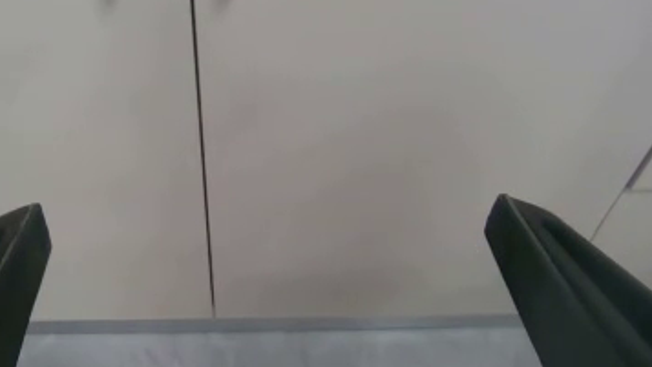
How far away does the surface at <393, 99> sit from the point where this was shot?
19.3 inches
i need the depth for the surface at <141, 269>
23.4 inches
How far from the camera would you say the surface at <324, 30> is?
17.3 inches
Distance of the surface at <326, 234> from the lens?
23.3 inches
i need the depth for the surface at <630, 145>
22.1 inches
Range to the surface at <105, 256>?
22.6 inches
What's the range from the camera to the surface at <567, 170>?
22.6 inches
